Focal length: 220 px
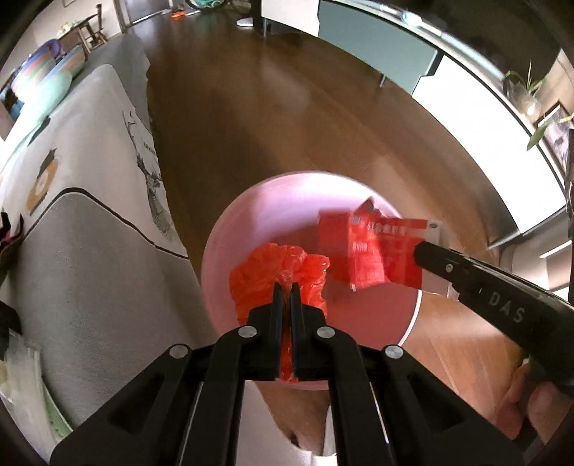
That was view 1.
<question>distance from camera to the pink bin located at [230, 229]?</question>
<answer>approx. 24.8 centimetres</answer>
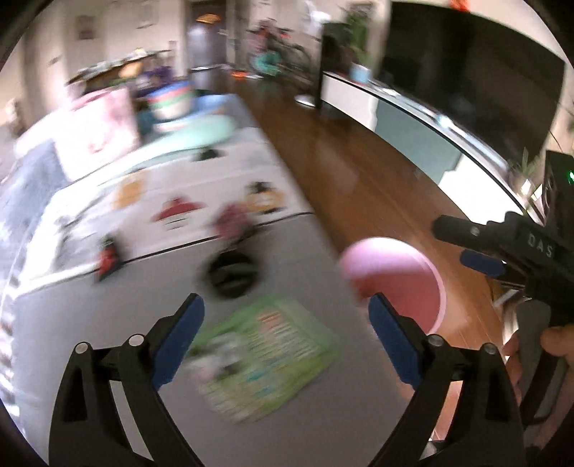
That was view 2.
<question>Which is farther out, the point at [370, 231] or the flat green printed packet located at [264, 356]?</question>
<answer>the point at [370, 231]</answer>
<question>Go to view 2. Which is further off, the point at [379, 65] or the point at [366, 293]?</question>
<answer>the point at [379, 65]</answer>
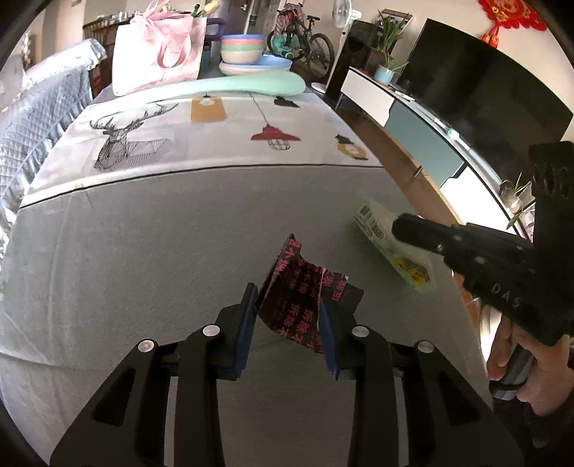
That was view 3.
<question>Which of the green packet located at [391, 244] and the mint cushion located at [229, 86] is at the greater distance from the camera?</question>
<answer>the mint cushion</answer>
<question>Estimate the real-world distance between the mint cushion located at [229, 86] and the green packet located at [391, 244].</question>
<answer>approx. 42.5 centimetres</answer>
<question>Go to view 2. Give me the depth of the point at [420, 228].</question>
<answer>approx. 89.2 centimetres</answer>
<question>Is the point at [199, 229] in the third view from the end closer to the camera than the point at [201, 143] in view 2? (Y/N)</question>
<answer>N</answer>
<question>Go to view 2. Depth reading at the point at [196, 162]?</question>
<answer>approx. 39.1 centimetres</answer>
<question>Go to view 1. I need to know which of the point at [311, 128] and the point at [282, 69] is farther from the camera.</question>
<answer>the point at [282, 69]</answer>
